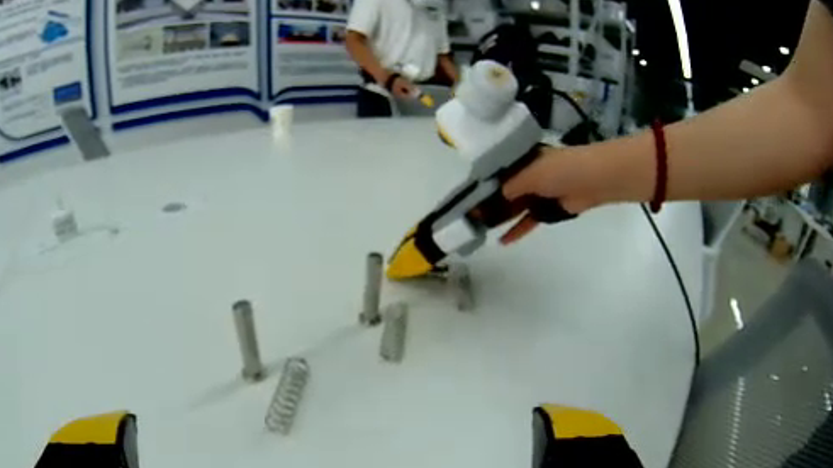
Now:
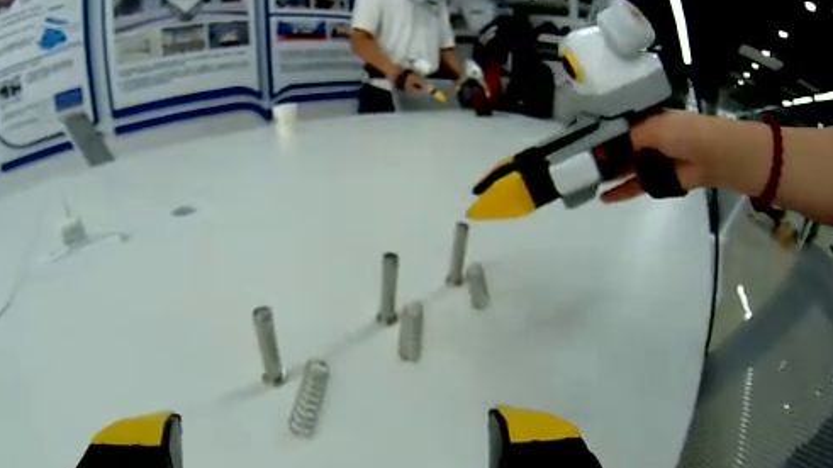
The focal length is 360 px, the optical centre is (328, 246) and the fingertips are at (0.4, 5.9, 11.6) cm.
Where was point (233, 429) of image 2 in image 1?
[209, 425]
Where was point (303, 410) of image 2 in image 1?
[281, 407]
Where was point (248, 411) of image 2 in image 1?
[225, 406]
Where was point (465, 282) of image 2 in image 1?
[450, 284]
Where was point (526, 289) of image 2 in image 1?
[512, 293]
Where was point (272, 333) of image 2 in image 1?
[252, 328]
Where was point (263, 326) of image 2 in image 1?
[243, 320]
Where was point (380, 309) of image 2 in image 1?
[364, 309]
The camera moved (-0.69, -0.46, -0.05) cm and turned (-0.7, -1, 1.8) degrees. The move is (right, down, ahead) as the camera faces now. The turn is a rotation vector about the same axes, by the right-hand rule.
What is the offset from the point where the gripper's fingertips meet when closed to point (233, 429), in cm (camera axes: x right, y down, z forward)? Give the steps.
In image 1: (209, 425)
Lens distortion: too large to triangulate
Depth ≈ 19.1 cm
Right of the camera ≈ -5.7 cm
Down from the camera ≈ 11.0 cm
Offset = (right, down, depth) - fingertips = (-5.7, 11.0, 19.1) - (0.4, 5.9, 11.6) = (-6.1, 5.1, 7.5) cm
Is that point where the fingertips would close? no
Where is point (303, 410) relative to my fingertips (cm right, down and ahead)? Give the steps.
In image 1: (281, 407)
Lens distortion: too large to triangulate
Depth ≈ 20.1 cm
Right of the camera ≈ -1.5 cm
Down from the camera ≈ 9.9 cm
Offset = (right, down, depth) - fingertips = (-1.5, 9.9, 20.1) - (0.4, 5.9, 11.6) = (-1.9, 4.0, 8.5) cm
Is that point where the fingertips would close? no
